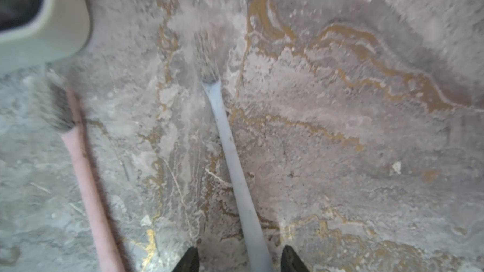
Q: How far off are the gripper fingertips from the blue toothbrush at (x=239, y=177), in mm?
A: 39 millimetres in a straight line.
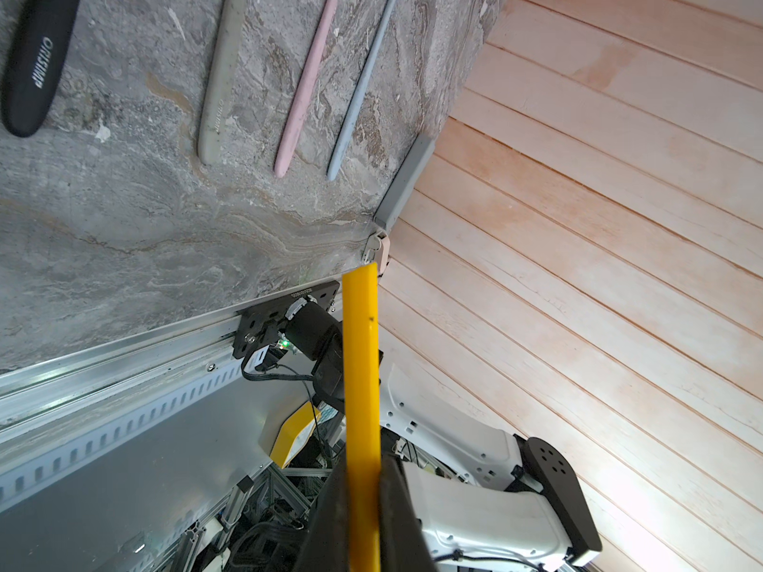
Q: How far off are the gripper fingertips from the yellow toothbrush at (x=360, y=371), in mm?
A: 32 millimetres in a straight line.
